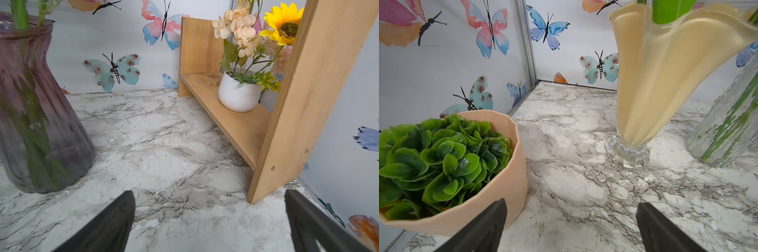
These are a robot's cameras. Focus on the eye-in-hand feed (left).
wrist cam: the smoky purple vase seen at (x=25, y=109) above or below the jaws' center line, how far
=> 1.4cm up.
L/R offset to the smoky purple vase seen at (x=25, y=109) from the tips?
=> 19.9cm to the left.
